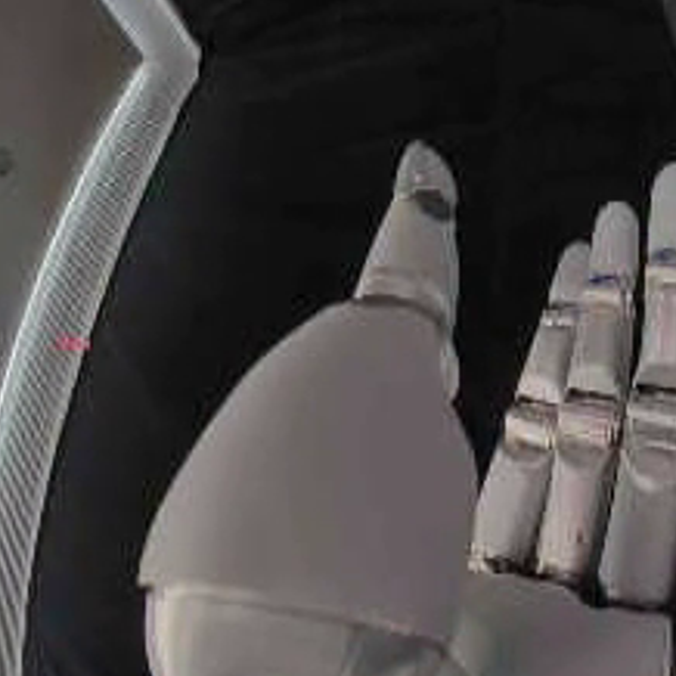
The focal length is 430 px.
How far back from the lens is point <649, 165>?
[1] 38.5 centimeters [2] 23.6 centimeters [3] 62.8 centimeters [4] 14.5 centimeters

[3]

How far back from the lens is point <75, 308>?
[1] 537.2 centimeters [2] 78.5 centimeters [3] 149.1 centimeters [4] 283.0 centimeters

[3]

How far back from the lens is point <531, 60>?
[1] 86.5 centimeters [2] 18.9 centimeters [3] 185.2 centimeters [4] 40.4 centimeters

[1]

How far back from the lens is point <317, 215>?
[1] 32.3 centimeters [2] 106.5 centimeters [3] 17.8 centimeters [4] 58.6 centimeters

[2]

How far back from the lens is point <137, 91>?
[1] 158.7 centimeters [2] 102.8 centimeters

[1]

